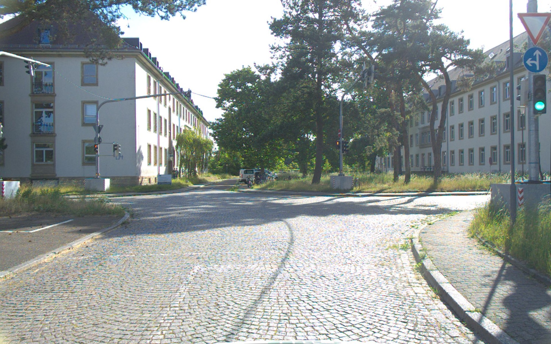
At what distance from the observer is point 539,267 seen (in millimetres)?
6548

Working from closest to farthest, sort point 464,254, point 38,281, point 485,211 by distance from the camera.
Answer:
point 38,281 < point 464,254 < point 485,211

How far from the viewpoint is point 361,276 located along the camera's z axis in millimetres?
6960

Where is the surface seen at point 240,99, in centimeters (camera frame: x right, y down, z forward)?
(-452, -757, 5249)

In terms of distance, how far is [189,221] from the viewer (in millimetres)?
14550

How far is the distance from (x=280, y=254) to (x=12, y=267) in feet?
15.2

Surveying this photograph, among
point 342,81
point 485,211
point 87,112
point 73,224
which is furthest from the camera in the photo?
point 87,112

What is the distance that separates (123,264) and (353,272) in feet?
12.6

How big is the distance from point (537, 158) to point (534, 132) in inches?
104

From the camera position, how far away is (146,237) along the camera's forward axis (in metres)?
11.1

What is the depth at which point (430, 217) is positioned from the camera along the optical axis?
52.3 ft

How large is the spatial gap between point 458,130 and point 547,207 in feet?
200

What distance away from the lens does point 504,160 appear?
53994mm

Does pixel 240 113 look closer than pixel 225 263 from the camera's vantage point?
No

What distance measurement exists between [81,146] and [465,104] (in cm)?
4911

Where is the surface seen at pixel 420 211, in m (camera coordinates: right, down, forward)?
(5.56, 1.60, 18.31)

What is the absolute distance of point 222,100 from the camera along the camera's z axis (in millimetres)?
52724

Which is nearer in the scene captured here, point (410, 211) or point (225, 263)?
point (225, 263)

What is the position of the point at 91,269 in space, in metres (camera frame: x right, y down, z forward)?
(-3.11, 1.58, 7.64)

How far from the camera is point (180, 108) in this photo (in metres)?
67.9

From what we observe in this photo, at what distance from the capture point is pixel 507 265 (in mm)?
7116

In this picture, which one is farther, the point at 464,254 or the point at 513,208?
the point at 513,208

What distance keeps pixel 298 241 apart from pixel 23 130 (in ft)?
133
